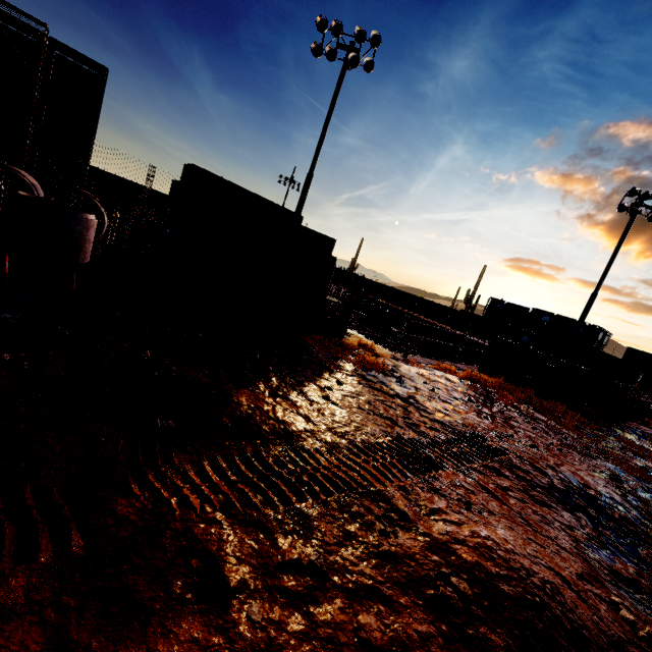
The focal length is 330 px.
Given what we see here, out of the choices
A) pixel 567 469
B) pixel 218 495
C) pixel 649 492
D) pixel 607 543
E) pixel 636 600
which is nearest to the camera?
pixel 218 495

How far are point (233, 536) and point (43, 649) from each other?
103cm

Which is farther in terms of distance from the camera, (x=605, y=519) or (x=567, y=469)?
(x=567, y=469)

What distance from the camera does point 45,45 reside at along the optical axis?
26062mm

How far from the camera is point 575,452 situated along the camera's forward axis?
757 centimetres

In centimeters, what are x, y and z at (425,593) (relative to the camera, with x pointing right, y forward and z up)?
(69, 227, -186)

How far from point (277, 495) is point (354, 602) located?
1.03 metres

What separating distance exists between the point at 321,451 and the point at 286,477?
0.71 meters

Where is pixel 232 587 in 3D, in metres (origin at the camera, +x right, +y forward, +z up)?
(-0.56, 1.96, -1.57)

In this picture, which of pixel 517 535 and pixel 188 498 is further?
pixel 517 535

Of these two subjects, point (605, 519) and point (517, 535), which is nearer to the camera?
point (517, 535)

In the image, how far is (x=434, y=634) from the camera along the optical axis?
1.99 metres

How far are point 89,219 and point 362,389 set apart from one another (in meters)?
8.07

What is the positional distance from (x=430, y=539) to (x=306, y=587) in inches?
50.4

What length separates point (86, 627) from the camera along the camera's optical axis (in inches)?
63.8

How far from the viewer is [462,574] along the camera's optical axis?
249 cm

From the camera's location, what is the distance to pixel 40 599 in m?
1.67

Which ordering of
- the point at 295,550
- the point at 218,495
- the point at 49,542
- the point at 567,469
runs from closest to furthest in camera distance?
the point at 49,542
the point at 295,550
the point at 218,495
the point at 567,469

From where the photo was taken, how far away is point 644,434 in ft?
43.7

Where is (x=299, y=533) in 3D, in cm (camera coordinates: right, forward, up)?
(-21, 253, -161)

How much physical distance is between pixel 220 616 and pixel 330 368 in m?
5.44

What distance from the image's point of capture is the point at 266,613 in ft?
6.08

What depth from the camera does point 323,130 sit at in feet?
48.4
